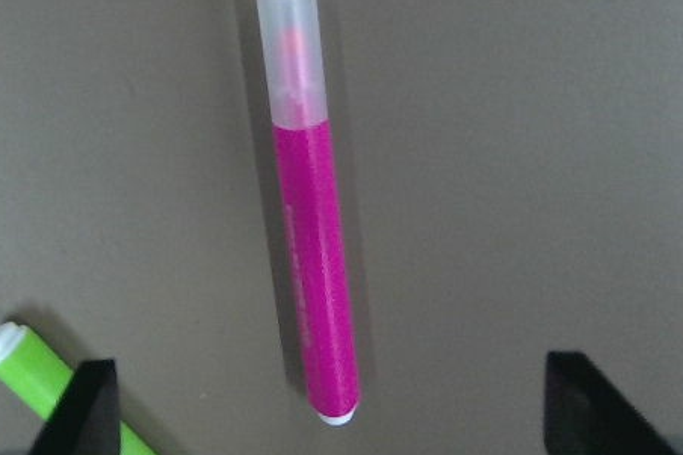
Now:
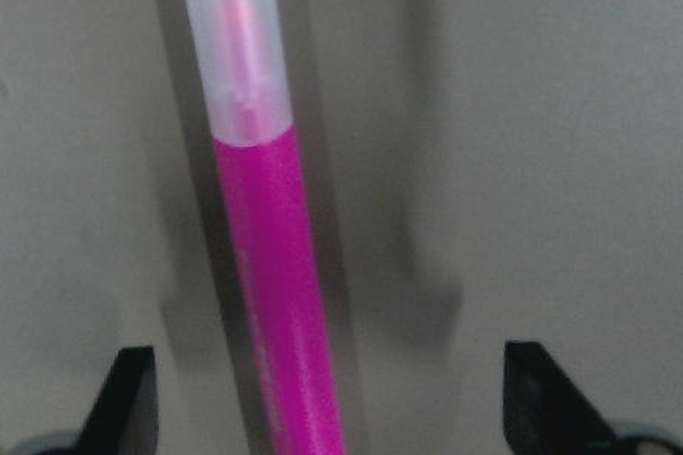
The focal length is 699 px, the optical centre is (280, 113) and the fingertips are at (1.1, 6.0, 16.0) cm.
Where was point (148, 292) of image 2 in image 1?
[220, 238]
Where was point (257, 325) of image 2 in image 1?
[298, 259]
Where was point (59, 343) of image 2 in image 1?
[151, 279]
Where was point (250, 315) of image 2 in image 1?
[292, 255]
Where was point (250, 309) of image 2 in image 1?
[292, 250]
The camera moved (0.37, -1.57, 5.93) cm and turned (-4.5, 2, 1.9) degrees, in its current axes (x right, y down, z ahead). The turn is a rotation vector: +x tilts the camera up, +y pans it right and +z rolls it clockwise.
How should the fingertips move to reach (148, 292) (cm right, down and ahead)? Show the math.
Same point in image 1: (220, 238)
Lens distortion: small
Corrected for the turn = (220, 238) rotated by (4.5, -2, -1.9) degrees = (199, 185)
Disparity in y = 185 - 292 = -107 px
Pixels from centre = 185 - 113 = 72 px
Depth = (focal length * move down - pixels from centre * move ahead) / disparity = (699 * (-1.57) - 72 * 5.93) / (-107) = (-1097.43 - 426.96) / (-107) = -1524.39 / (-107) = 14.2 cm
Right of the camera = (x - centre x) * depth / focal length = (148 - 280) * 14.2 / 699 = -2.7 cm
Down from the camera = (y - centre y) * depth / focal length = (292 - 113) * 14.2 / 699 = 3.6 cm
From the fingertips = (right, down, depth) - fingertips = (-2.7, 3.6, 14.2) - (1.1, 6.0, 16.0) = (-3.8, -2.4, -1.8) cm
Would closing now pinch that exact spot? no
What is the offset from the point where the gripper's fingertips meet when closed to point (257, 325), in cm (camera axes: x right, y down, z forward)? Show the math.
Same point in image 1: (298, 259)
Lens distortion: small
Corrected for the turn = (298, 259) rotated by (4.5, -2, -1.9) degrees = (277, 202)
Disparity in y = 202 - 325 = -123 px
Pixels from centre = 202 - 113 = 89 px
Depth = (focal length * move down - pixels from centre * move ahead) / disparity = (699 * (-1.57) - 89 * 5.93) / (-123) = (-1097.43 - 527.77) / (-123) = -1625.2 / (-123) = 13.2 cm
Right of the camera = (x - centre x) * depth / focal length = (257 - 280) * 13.2 / 699 = -0.4 cm
Down from the camera = (y - centre y) * depth / focal length = (325 - 113) * 13.2 / 699 = 4.0 cm
From the fingertips = (right, down, depth) - fingertips = (-0.4, 4.0, 13.2) - (1.1, 6.0, 16.0) = (-1.5, -2.0, -2.8) cm
Would closing now pinch that exact spot? no
